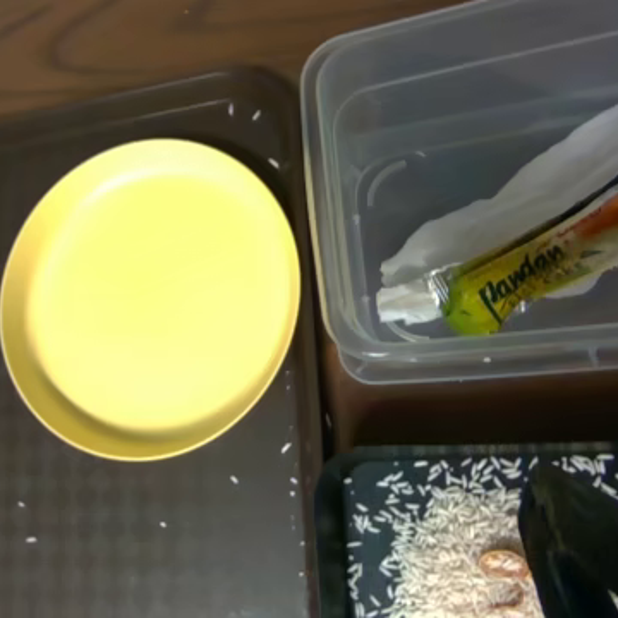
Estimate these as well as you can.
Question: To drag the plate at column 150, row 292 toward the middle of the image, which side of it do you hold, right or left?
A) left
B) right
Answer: B) right

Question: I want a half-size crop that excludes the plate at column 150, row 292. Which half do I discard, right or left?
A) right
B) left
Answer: B) left

